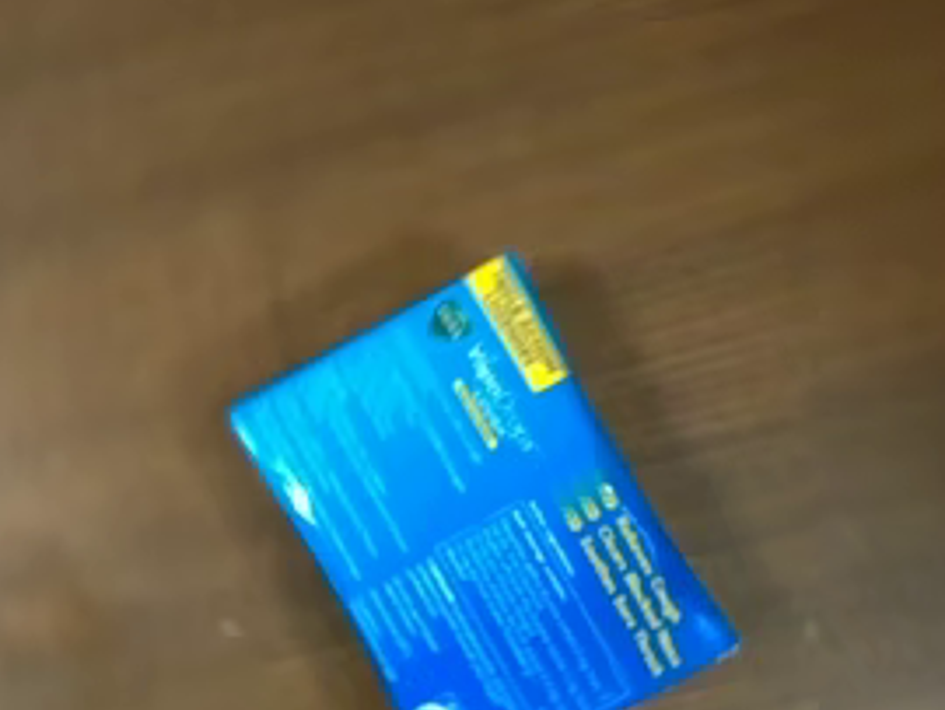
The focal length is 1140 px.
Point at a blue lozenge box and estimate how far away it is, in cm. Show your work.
Location: (428, 445)
Edge pixels: (345, 604), (617, 453)
Size in the image = sqrt((617 - 345)**2 + (604 - 453)**2) = 311 px
Real size ~ 7.4 cm
Distance = focal length * real size / size in the image = 1140 * 7.4 / 311 = 27.1 cm
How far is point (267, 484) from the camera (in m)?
0.307
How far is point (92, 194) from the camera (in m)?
0.315
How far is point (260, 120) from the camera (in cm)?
31.5
